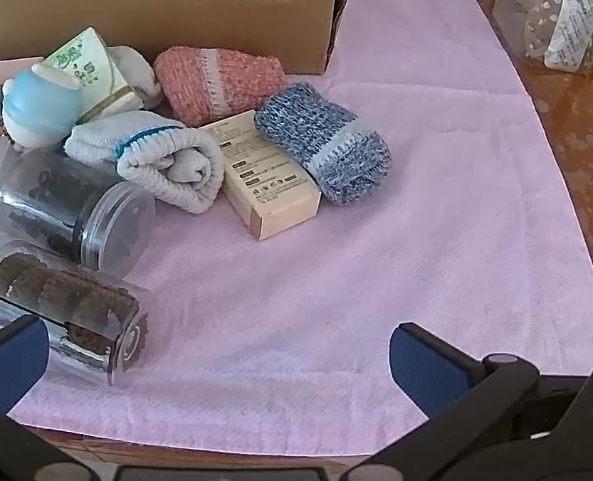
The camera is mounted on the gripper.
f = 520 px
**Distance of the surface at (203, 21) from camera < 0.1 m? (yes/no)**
No

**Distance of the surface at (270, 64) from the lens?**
Its depth is about 0.341 m.

